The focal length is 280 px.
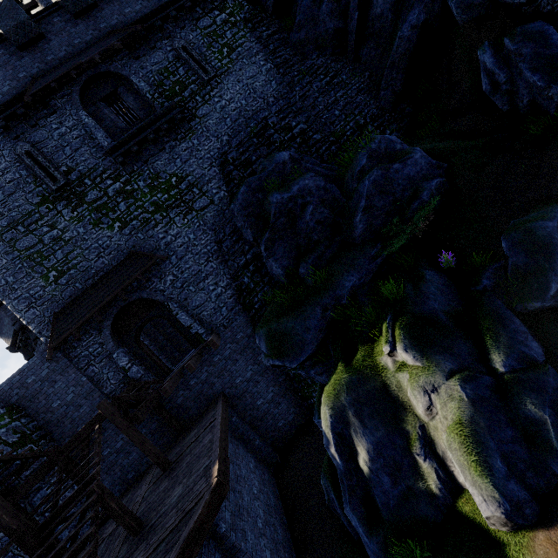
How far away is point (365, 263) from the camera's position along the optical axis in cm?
955

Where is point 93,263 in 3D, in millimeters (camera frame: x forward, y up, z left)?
(12984, 710, 8622)

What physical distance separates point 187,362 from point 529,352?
1000cm

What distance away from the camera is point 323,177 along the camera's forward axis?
13102 millimetres

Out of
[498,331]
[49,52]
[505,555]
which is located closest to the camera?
[505,555]

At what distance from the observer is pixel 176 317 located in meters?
14.1

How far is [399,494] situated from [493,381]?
3211 mm

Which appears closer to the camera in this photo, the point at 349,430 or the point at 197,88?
the point at 349,430

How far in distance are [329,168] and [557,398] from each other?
11.7 metres

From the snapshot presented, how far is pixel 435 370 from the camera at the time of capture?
20.9 feet

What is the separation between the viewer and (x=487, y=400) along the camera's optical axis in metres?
5.73

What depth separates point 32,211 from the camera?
12.7 meters

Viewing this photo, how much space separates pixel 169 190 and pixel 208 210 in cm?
213

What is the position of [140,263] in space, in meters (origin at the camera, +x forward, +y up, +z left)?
(12.82, 0.70, 6.35)

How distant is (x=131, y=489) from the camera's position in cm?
1175

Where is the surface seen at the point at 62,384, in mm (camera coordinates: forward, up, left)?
(12180, -4586, 9458)

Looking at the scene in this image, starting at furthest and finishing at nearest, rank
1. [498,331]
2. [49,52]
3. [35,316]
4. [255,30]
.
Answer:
1. [255,30]
2. [49,52]
3. [35,316]
4. [498,331]

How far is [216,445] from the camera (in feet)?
27.1

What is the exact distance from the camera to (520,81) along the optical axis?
952cm

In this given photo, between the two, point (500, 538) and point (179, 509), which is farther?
point (179, 509)

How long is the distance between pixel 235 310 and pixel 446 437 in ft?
33.1

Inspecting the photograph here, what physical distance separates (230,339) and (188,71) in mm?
14133

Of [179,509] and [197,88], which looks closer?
[179,509]
